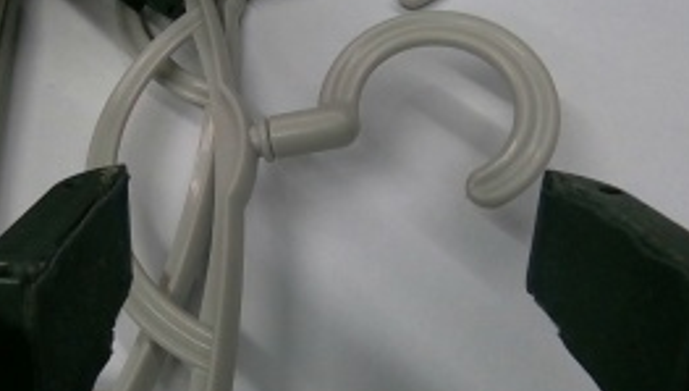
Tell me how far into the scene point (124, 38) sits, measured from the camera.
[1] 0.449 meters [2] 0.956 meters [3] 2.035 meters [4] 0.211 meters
4
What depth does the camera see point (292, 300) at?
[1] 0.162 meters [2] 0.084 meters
1
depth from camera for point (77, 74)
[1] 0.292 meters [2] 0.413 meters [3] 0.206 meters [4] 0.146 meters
3
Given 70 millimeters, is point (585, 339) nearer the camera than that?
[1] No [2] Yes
1
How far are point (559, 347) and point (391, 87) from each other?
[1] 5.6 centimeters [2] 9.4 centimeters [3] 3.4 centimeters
2
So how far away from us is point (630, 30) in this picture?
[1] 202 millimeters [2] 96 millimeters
1
